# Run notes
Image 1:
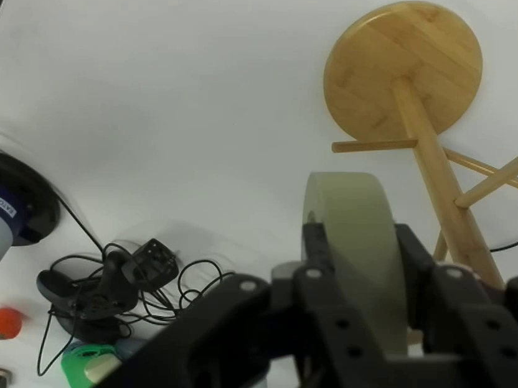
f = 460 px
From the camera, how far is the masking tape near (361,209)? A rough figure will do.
0.16 meters
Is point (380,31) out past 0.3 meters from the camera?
yes
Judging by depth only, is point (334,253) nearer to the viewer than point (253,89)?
yes
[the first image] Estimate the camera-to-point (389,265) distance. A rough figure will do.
0.15 meters
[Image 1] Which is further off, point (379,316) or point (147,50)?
point (147,50)
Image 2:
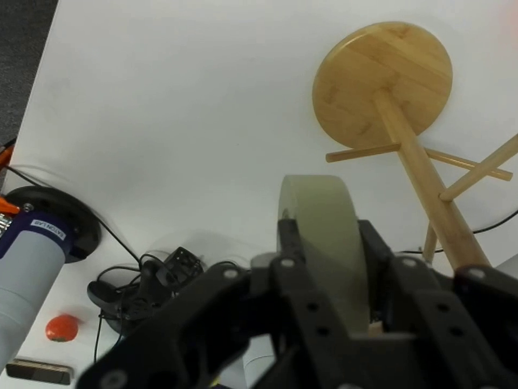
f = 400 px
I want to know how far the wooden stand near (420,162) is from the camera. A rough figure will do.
0.35 meters
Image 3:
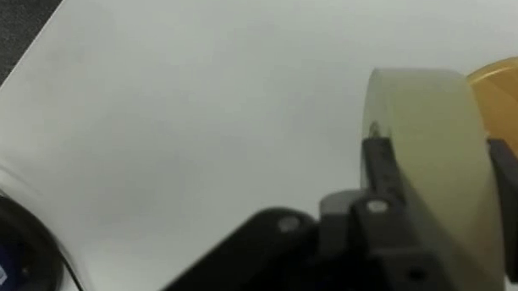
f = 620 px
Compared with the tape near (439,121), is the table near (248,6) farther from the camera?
yes
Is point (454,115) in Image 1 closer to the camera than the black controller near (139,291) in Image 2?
yes
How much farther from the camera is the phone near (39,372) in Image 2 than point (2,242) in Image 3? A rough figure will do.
0.27 meters
